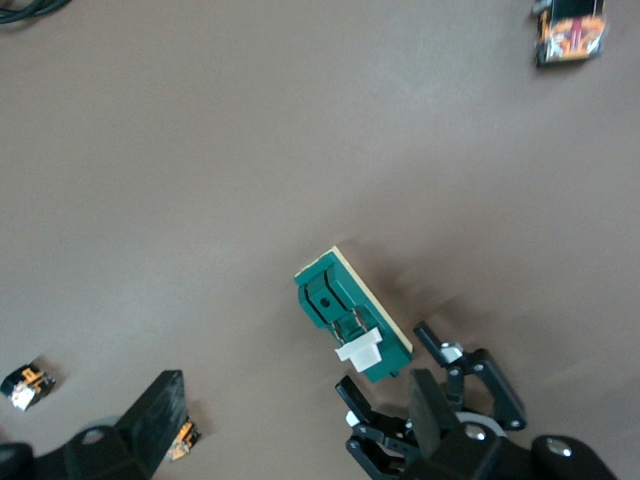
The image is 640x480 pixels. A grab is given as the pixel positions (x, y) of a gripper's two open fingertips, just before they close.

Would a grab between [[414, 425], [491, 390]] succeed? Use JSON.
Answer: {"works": false, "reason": "finger_hits_object"}

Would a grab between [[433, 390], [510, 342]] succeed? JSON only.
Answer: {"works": true}

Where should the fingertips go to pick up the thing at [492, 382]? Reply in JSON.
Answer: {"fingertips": [[434, 378], [504, 345]]}

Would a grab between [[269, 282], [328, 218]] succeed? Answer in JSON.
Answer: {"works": false, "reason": "misses"}

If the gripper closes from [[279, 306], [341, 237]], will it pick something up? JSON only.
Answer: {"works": false, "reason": "off_balance"}

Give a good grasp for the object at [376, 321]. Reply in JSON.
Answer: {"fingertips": [[325, 340], [384, 302]]}

